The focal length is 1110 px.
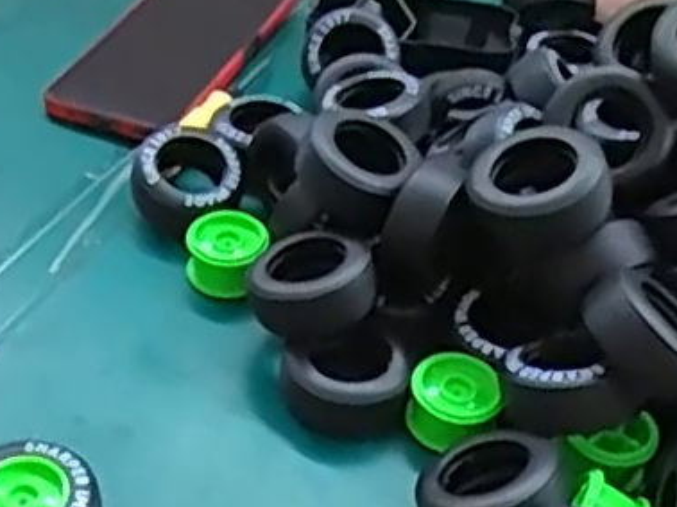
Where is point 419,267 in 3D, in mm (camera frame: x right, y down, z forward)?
(31, 6, 424)

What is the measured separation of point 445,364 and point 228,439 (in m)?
0.09

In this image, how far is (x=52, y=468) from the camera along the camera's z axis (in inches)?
14.43

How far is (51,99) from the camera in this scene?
0.55 meters

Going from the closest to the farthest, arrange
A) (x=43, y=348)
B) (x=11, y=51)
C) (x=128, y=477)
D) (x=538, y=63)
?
1. (x=128, y=477)
2. (x=43, y=348)
3. (x=538, y=63)
4. (x=11, y=51)

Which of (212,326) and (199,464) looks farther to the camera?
(212,326)

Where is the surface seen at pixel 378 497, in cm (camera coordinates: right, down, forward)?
(1.4, 8.6, 39.2)

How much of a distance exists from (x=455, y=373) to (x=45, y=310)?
168mm

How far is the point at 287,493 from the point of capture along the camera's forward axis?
0.39 metres

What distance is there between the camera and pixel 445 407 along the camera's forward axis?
0.41m

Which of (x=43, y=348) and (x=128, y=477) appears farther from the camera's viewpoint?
(x=43, y=348)

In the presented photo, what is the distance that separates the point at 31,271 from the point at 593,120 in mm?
247

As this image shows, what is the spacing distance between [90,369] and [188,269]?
68 millimetres

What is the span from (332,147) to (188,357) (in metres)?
0.10

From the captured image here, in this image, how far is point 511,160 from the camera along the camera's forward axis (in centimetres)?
42.1

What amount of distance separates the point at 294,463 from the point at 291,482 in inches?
0.40

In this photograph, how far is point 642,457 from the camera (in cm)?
39.4

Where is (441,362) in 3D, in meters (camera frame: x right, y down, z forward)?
(0.038, 0.041, 0.417)

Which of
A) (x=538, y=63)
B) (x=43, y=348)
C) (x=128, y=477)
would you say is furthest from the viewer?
(x=538, y=63)

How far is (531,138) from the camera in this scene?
0.42 meters

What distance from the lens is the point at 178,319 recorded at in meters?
0.46

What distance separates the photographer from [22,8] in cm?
61.5
